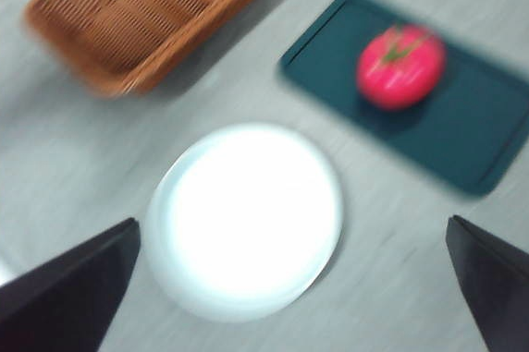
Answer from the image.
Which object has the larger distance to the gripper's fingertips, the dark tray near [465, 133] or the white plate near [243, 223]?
dark tray
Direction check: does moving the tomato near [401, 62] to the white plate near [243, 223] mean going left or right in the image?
left
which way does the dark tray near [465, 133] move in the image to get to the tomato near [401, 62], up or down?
up
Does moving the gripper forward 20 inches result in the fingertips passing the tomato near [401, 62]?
Yep.
